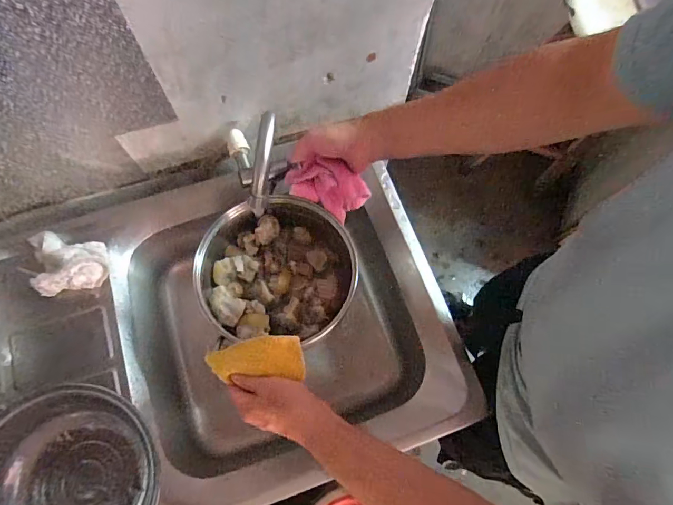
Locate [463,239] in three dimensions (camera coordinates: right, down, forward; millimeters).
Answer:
(494, -50, 1574)

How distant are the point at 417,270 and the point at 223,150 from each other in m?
0.38

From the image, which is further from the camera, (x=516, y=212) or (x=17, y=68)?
(x=516, y=212)

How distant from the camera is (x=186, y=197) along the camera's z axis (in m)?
0.69

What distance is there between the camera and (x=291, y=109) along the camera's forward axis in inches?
25.21

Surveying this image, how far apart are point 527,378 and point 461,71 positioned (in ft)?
5.19

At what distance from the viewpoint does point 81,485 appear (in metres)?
0.54

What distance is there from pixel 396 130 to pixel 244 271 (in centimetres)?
31.3

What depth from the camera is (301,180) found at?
1.884 feet

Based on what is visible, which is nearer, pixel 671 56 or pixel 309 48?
pixel 671 56

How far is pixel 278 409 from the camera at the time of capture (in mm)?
439

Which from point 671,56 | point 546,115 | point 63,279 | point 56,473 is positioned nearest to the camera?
point 671,56

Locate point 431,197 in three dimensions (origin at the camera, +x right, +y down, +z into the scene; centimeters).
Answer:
(37.5, -21.6, 158.7)

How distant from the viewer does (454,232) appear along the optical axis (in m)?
1.58

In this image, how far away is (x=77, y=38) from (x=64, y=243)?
0.34 metres

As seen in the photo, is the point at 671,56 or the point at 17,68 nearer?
the point at 671,56

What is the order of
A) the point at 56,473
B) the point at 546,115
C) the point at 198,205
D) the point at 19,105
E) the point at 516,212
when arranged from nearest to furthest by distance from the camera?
the point at 546,115, the point at 19,105, the point at 56,473, the point at 198,205, the point at 516,212

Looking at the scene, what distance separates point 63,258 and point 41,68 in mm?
275

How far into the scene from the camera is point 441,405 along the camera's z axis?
1.958 feet

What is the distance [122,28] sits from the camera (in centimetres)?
42.6

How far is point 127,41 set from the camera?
44.1 cm

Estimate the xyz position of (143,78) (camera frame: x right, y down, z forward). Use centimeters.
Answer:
(-23.9, -21.5, 49.3)

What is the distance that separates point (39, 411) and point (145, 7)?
0.51 meters
